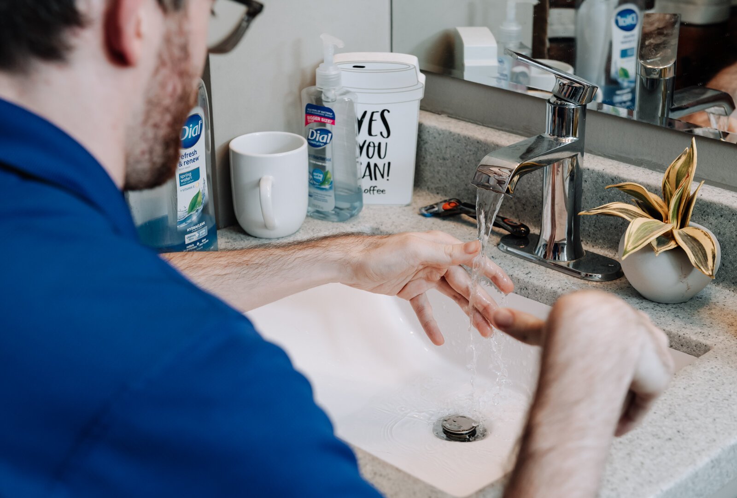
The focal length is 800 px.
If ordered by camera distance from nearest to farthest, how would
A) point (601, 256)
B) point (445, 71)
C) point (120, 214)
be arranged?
1. point (120, 214)
2. point (601, 256)
3. point (445, 71)

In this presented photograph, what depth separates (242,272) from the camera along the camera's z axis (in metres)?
0.88

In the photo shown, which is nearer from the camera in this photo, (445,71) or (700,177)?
(700,177)

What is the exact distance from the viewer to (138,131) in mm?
449

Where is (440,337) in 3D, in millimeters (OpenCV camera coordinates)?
(82, 100, 904)

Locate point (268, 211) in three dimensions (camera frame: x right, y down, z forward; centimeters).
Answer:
(-13, -5, 107)

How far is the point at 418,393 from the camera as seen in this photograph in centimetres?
100

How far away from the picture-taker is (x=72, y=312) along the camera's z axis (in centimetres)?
34

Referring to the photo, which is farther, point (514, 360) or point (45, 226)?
point (514, 360)

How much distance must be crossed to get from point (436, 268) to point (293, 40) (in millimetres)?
434

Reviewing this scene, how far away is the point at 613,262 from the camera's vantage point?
104cm

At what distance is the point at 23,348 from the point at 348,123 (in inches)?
33.0

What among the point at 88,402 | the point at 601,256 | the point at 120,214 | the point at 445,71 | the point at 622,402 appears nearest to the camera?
the point at 88,402

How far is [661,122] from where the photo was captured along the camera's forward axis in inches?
40.7

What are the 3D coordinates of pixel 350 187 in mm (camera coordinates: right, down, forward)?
(-26, -91, 1172)

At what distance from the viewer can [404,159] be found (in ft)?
3.92

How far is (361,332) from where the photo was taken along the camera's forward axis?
3.51 ft

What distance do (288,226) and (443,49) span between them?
0.39 metres

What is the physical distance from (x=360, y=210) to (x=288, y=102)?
0.63ft

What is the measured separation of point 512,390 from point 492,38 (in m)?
0.53

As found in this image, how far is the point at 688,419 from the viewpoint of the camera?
2.37ft

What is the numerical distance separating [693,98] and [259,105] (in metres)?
0.58
